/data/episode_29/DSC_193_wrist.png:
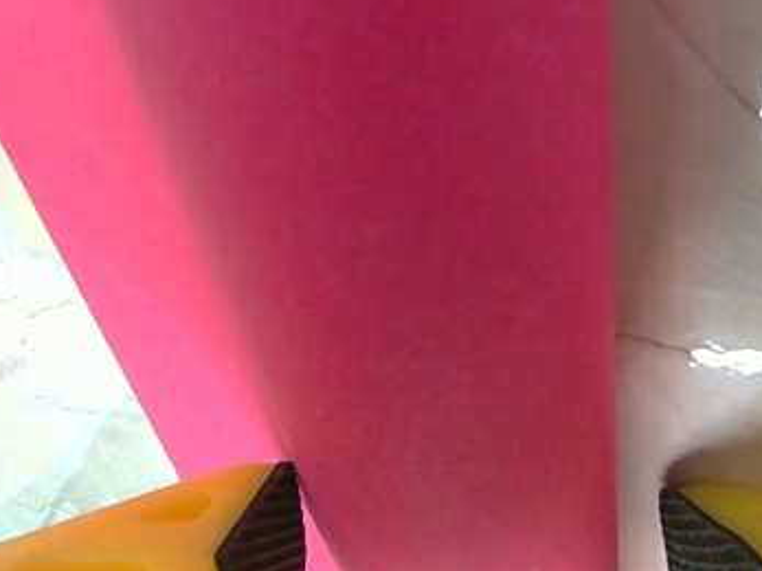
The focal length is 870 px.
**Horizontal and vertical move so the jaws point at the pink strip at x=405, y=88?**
6 mm to the left, 53 mm up

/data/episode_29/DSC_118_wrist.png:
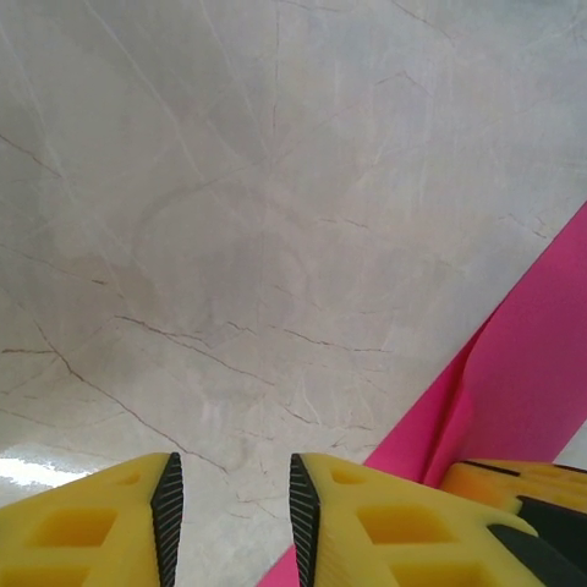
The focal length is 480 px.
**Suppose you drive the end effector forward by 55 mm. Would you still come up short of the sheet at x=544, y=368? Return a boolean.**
true

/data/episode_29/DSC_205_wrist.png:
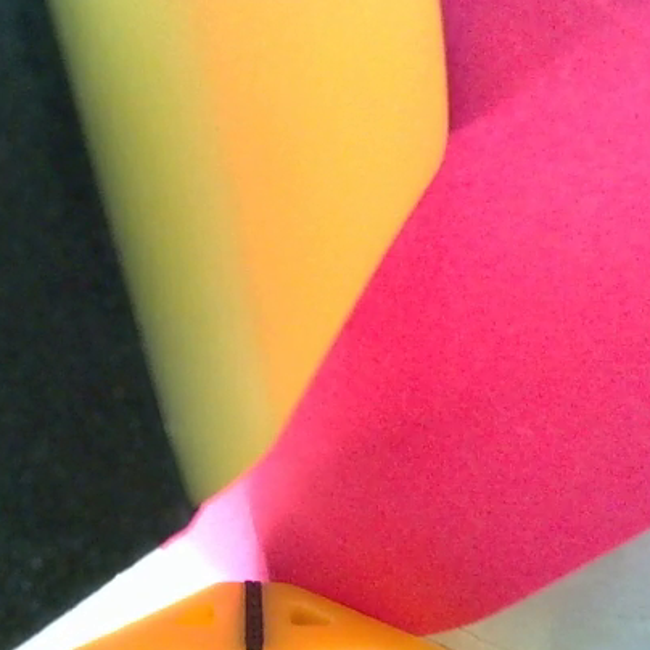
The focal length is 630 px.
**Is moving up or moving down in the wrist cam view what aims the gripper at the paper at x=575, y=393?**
up

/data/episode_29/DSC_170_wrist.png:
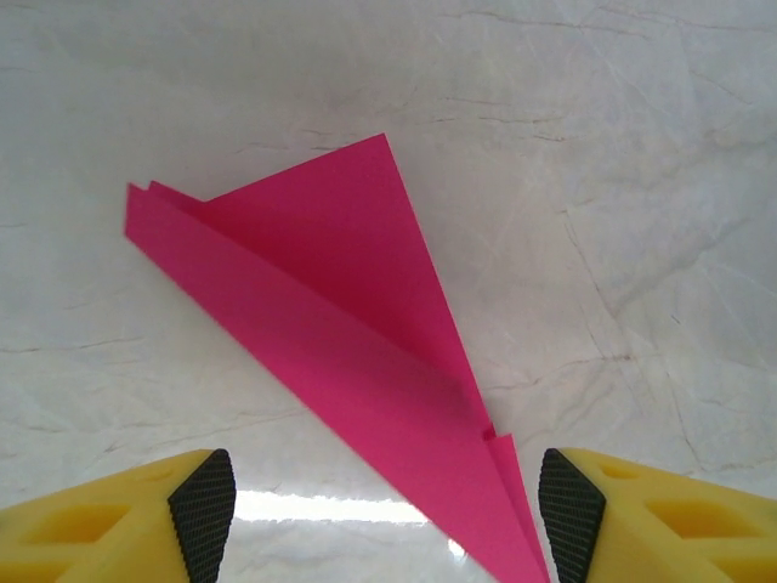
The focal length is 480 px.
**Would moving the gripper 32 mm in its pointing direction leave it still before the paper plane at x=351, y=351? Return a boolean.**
true

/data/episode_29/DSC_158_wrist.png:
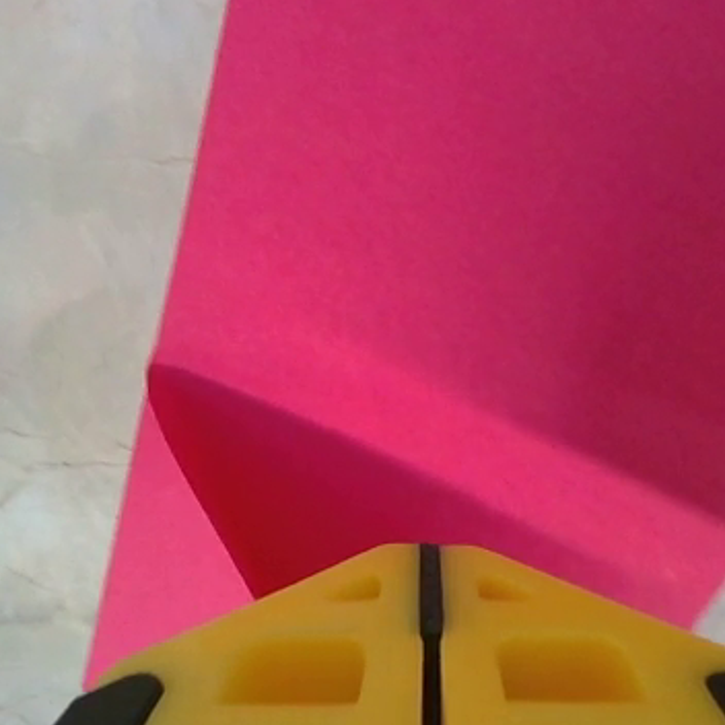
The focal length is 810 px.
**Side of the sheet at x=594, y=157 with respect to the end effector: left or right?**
right

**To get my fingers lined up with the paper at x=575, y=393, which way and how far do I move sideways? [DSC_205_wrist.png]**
29 mm to the right

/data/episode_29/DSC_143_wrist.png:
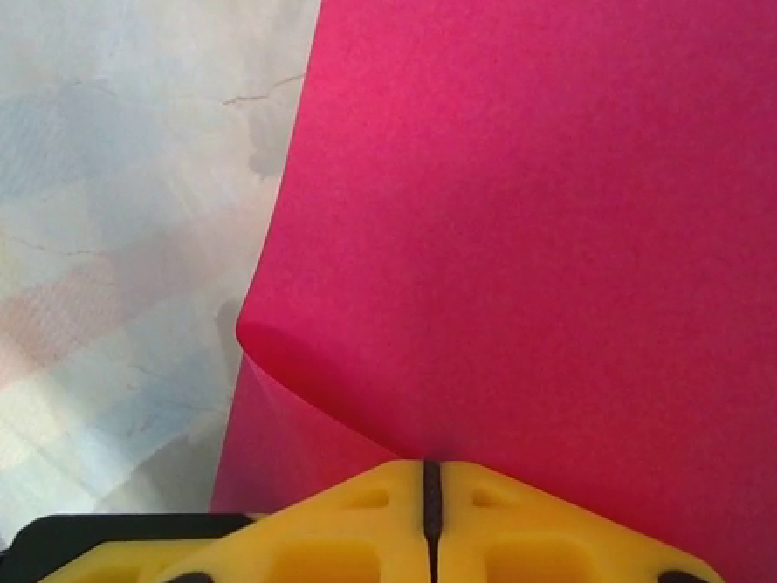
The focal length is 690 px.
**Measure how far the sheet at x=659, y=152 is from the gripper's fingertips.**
58 mm

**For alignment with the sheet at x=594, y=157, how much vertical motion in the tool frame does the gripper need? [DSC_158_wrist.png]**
42 mm up

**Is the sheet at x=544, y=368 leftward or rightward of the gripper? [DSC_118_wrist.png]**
right

